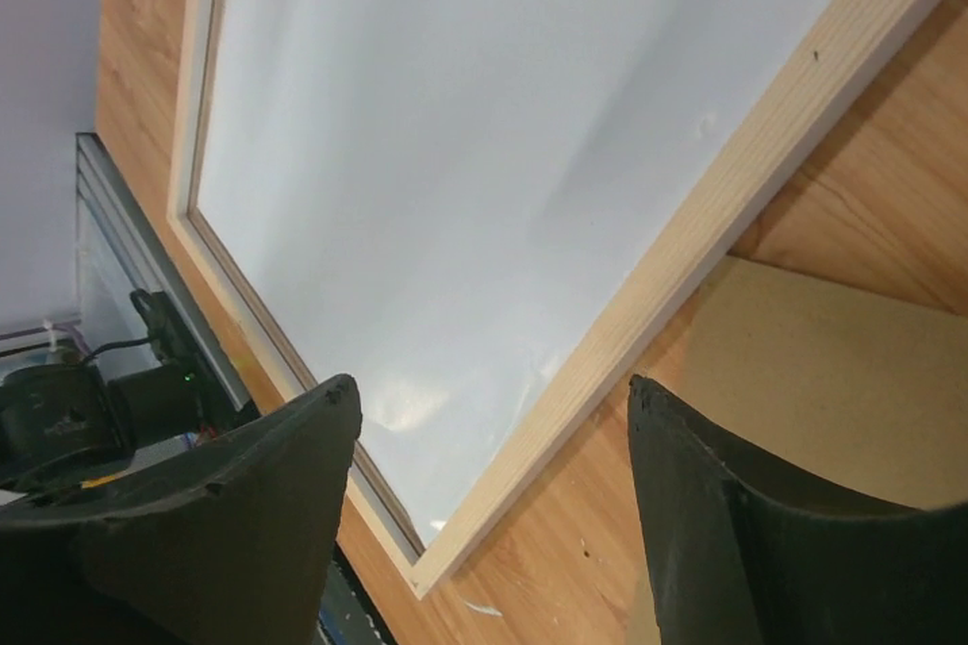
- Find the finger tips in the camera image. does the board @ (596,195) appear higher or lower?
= higher
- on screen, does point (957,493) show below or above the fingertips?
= below
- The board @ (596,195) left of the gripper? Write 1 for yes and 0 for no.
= 0
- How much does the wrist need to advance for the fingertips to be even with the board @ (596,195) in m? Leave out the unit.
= 0.090
